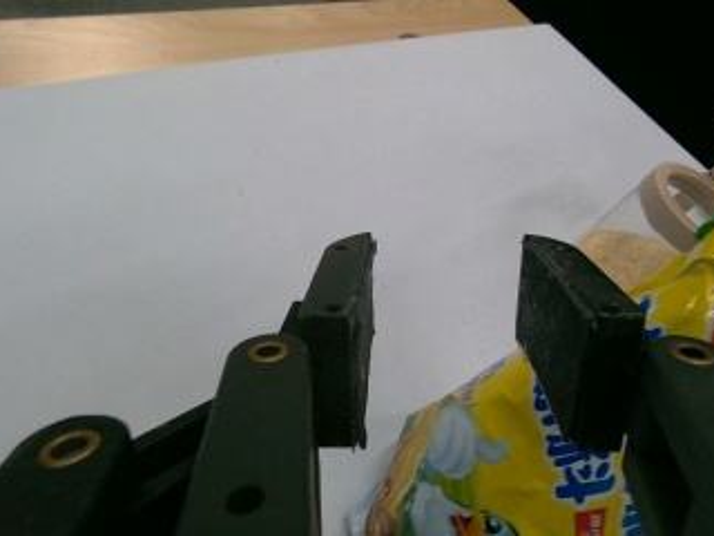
Which of these is closer to the viewer: pixel (34, 324) or pixel (451, 228)?
pixel (34, 324)
Distance from camera: which is greater, pixel (206, 215) or pixel (275, 103)?
pixel (275, 103)
How far into the scene is pixel (712, 242), counting from the camera? (in inches) A rough figure will do. Spell it out.
five inches
What is the true 3D distance from pixel (206, 215) to pixel (451, 228)? (in inches) A rough figure will do. Spell it out.
seven inches
camera to pixel (302, 204) distance pls
(in inches) A rough figure will do. Spell it out.
thirteen inches
